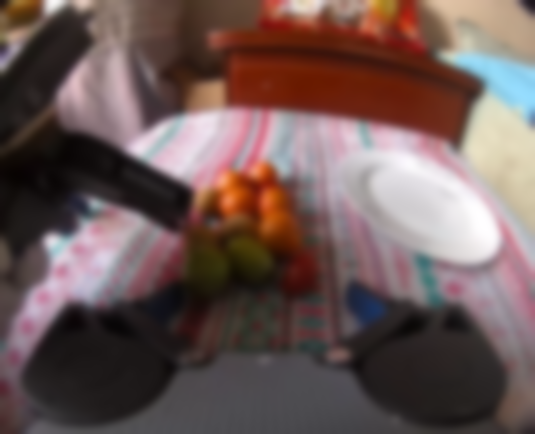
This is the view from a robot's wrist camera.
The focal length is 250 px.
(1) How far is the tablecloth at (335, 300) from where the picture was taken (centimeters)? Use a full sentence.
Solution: In camera coordinates, the tablecloth at (335, 300) has a depth of 14.9 cm.
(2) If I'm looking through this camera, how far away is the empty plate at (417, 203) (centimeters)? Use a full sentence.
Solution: In camera coordinates, the empty plate at (417, 203) has a depth of 22.5 cm.
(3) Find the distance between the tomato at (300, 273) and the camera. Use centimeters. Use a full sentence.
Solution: The depth of the tomato at (300, 273) is 14.8 cm.
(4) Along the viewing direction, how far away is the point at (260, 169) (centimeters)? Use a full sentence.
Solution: The z-distance from the camera to the point at (260, 169) is 22.9 cm.
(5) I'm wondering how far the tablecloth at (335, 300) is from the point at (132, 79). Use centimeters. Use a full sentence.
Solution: The point at (132, 79) and the tablecloth at (335, 300) sit about 55.7 cm from each other.
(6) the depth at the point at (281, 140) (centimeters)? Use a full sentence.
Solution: The point at (281, 140) lies at roughly 33.7 cm from the camera.
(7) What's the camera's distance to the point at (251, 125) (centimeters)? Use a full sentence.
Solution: In camera coordinates, the point at (251, 125) has a depth of 37.6 cm.
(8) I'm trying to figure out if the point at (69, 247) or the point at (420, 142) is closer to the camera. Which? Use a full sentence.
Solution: Depth-wise, of the point at (69, 247) and the point at (420, 142), the nearer is the point at (69, 247).
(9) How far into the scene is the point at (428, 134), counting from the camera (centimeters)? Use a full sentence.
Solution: The point at (428, 134) is at a depth of 36.2 cm.
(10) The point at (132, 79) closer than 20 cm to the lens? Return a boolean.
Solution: False
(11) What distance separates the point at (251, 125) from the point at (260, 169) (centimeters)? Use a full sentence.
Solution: The estimated distance from the point at (260, 169) to the point at (251, 125) is 18.3 cm.
